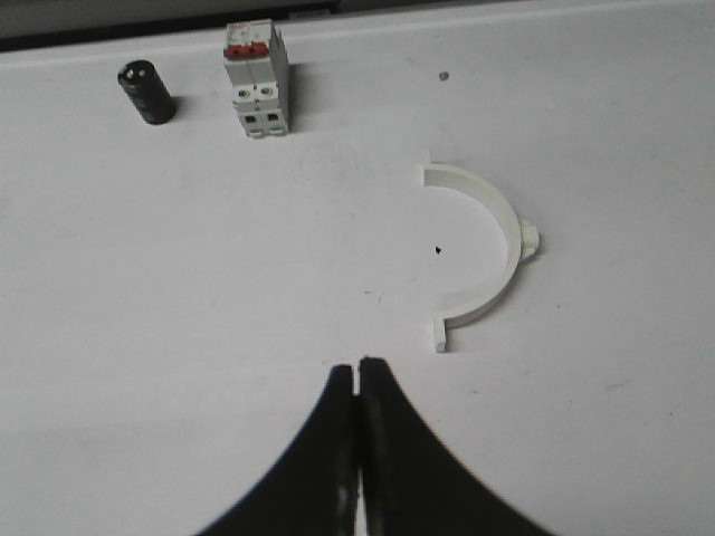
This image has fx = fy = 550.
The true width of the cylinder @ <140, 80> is 3 cm.
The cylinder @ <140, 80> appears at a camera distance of 43 cm.
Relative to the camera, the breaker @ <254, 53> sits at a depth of 40 cm.
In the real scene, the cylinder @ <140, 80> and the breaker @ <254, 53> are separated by 10 cm, point to point.
